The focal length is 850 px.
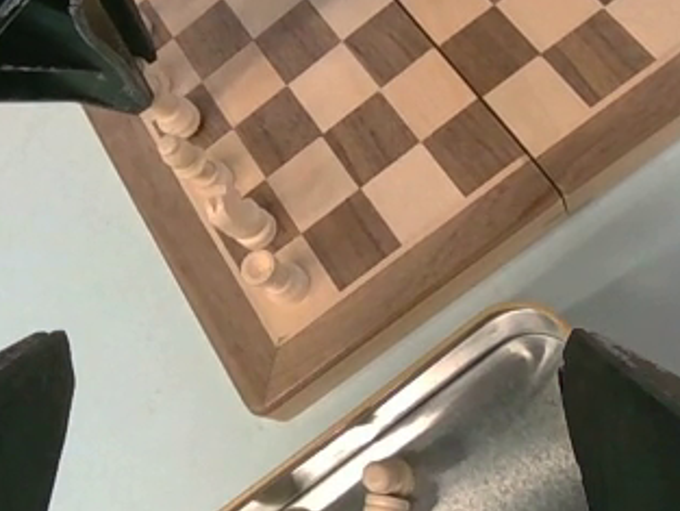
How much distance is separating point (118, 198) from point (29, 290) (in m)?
0.063

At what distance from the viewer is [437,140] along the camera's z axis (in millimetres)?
333

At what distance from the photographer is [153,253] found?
1.288ft

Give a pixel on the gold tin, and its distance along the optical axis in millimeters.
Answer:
[268,479], 282 millimeters

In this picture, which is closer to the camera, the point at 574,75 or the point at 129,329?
the point at 574,75

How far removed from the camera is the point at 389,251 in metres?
0.326

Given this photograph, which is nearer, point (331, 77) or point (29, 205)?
point (331, 77)

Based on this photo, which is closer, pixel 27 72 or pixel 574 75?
pixel 27 72

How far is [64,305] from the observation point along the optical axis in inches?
15.79

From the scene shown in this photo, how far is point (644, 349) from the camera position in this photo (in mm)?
310

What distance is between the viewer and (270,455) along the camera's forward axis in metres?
0.345

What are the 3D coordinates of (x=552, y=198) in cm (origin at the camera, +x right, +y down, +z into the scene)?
(7.7, -2.1, 31.1)

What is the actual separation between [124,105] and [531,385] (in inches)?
7.34

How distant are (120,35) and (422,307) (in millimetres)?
153

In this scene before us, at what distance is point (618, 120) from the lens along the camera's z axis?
0.311m

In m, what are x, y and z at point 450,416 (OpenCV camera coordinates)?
(0.041, 0.060, 0.321)

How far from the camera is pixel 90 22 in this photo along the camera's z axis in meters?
0.269

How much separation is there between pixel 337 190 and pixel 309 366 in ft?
0.234
